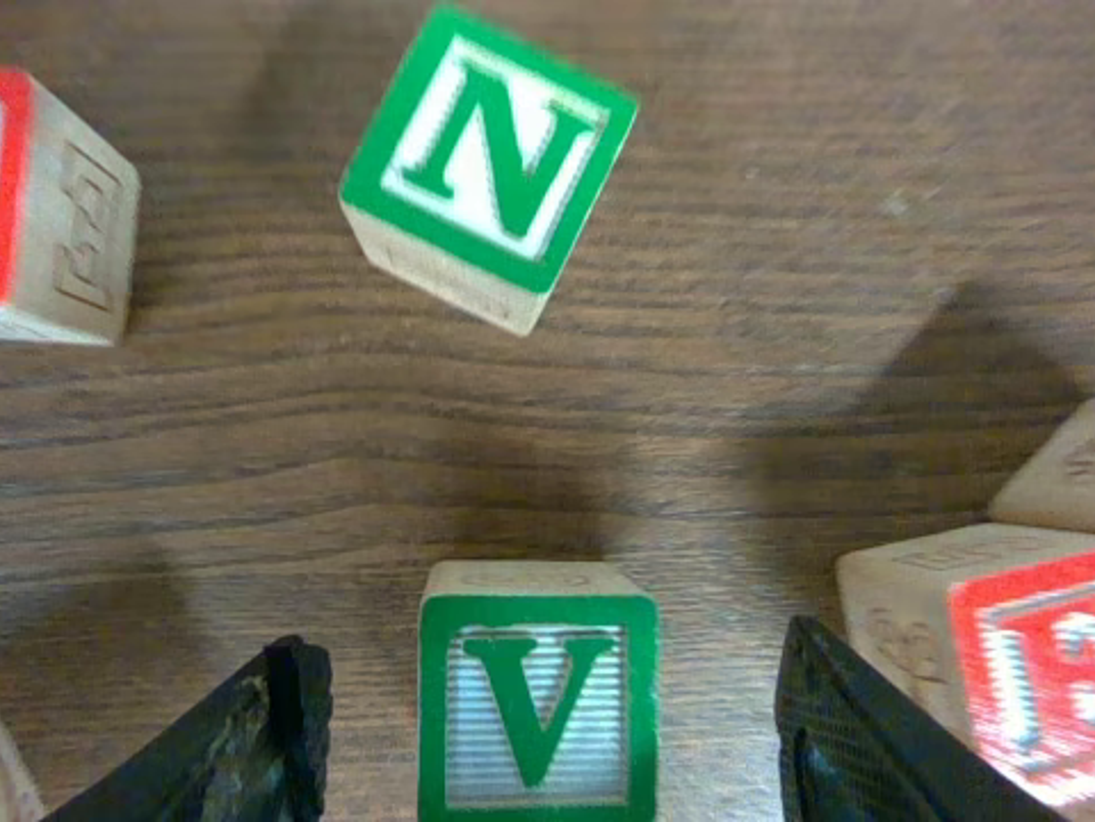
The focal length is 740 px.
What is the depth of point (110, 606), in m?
0.118
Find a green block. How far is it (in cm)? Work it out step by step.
Pixel: (477, 170)
Edge pixels: (376, 117), (584, 221)
Span in pixels = sqrt((584 - 376)^2 + (221 - 117)^2) = 233 px
Physical span: about 3.0 cm
Depth = focal length * physical span / span in pixels = 740 * 3.0 / 233 = 9.5 cm
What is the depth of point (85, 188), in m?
0.106
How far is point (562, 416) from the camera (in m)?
0.126
